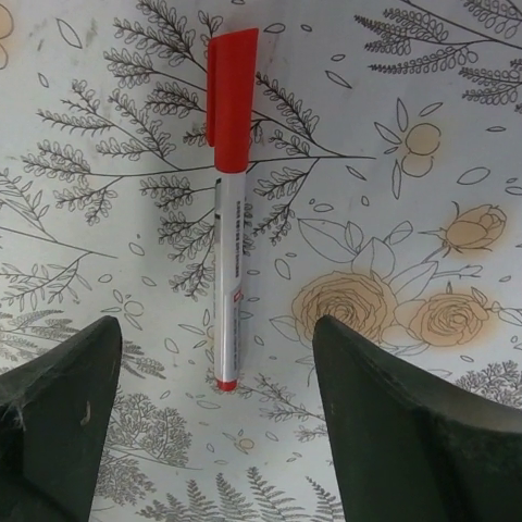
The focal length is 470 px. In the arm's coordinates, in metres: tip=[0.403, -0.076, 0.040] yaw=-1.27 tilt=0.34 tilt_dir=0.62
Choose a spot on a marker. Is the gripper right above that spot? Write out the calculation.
Marker: pixel (232, 48)
Spot straight below the gripper: (224, 279)
Gap right in the picture ≈ 0.002 m
Gap up in the picture ≈ 0.078 m
Picture right, in the arm's axes = (cos(yaw), sin(yaw)) = (cos(-1.27), sin(-1.27)) = (0.296, -0.955)
Picture up, in the arm's axes = (-sin(yaw), cos(yaw)) = (0.955, 0.296)
Move = gap right · picture right + gap up · picture up = 0.002 · (0.296, -0.955) + 0.078 · (0.955, 0.296) = (0.075, 0.021) m
Goal = tip + move = (0.403, -0.076) + (0.075, 0.021) = (0.478, -0.055) m
Length of the move = √(0.075² + 0.021²) = 0.078 m
Lined up (within 0.02 m)? 0.078 ≥ 0.02, so no
